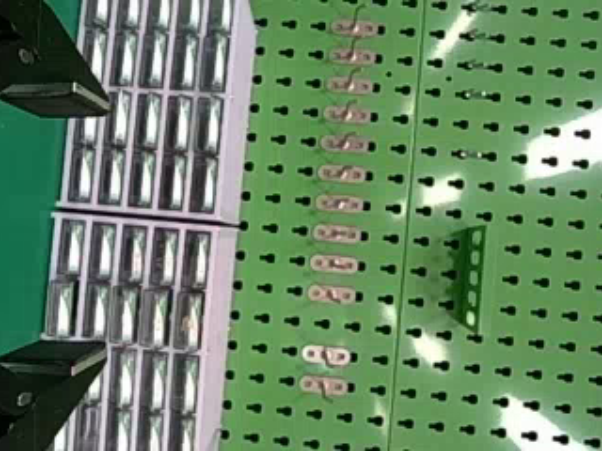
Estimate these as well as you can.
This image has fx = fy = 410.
| point (x=249, y=243) observed depth | 679 mm |
| depth to point (x=335, y=312) | 671 mm |
| Distance (point (x=249, y=243), point (x=318, y=243)) | 116 mm |
